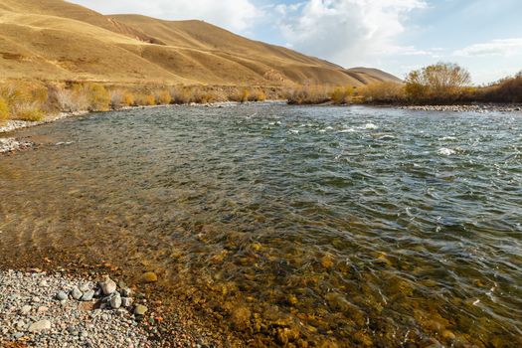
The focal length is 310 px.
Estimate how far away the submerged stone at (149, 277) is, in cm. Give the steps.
Opposite edges: (141, 277), (157, 277)
Real size ≈ 36.7 cm
Size in pixels = 157 − 141 = 16 px
Distance from the camera = focal length × real size ÷ size in pixels = 310 × 36.7 ÷ 16 = 711.1 cm
